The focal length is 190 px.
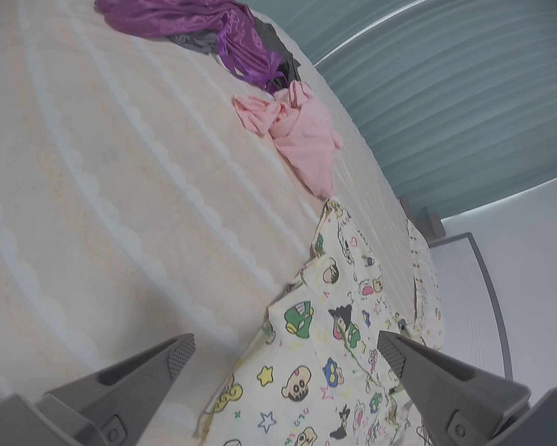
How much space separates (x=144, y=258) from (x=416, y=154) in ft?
5.680

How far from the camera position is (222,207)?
0.203m

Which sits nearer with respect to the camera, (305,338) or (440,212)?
(305,338)

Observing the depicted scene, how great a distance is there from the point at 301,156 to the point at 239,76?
0.673 ft

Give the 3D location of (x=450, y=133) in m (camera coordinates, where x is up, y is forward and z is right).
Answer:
(0.688, 1.057, 1.239)

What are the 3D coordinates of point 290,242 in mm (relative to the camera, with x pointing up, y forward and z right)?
(-26, 256, 15)

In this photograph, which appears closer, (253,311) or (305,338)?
(253,311)

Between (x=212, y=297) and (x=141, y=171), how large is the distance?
0.426ft

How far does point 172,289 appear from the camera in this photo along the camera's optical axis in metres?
0.137

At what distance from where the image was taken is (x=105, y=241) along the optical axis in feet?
0.370

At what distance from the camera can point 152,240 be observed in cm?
14.0

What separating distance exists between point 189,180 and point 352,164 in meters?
0.587

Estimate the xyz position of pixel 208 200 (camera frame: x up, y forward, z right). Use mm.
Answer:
(23, 193, -72)

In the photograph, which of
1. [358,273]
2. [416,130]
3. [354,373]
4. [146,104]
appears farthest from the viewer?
[416,130]

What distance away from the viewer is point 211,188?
0.201 m

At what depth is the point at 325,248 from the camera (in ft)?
0.974

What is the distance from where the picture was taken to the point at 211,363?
13.1cm

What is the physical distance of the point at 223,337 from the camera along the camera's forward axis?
148mm

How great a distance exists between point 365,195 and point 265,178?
463 millimetres

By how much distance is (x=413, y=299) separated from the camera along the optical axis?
2.303 ft

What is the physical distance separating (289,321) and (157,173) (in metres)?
0.205

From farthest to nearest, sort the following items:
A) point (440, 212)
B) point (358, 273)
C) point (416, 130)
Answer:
point (440, 212) → point (416, 130) → point (358, 273)

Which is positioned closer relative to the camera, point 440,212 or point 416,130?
point 416,130
